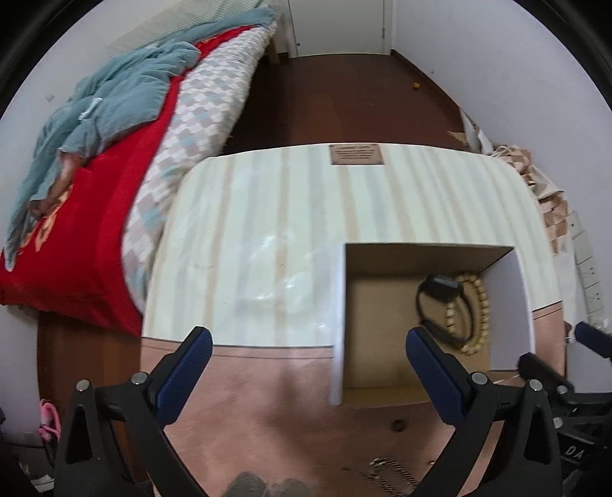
> What's the distance from my viewpoint to pixel 380,445 (cm)? Just the number.
17
> Camera distance of pixel 158,152 (cm)? Just the number.
33
> Which is more close to camera, pixel 298,138 or pixel 123,158?
pixel 123,158
> Guess how far pixel 389,122 is from the lens. Report lengths in cm. Just the number.
102
> Give me the depth of pixel 299,283. Report lengths in cm. Just the number.
25
> Where along the depth axis is pixel 285,442, counting from the camera (cm)? Just the number.
18
